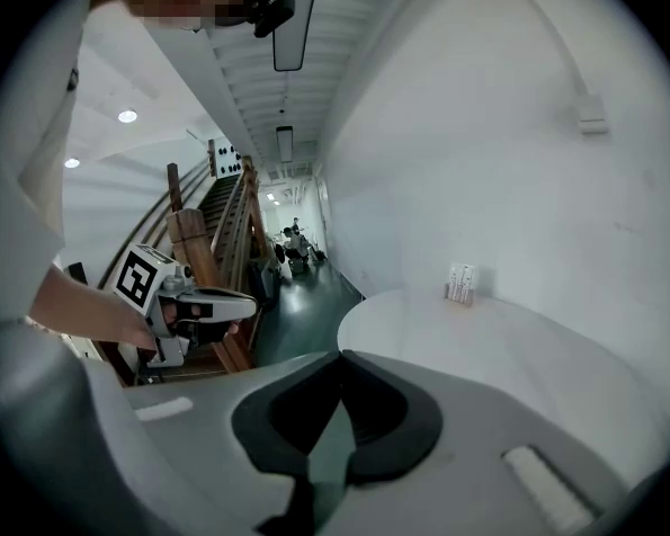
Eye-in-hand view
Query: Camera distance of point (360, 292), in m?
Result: 2.29 metres
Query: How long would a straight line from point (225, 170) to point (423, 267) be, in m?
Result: 7.15 metres
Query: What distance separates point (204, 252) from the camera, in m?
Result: 0.81 metres
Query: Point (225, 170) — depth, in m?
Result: 5.15 metres
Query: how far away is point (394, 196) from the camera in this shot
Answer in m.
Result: 1.05 metres
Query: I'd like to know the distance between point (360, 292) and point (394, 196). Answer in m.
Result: 1.48 metres
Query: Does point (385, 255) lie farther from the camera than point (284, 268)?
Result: No
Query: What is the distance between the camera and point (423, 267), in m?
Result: 0.93 metres
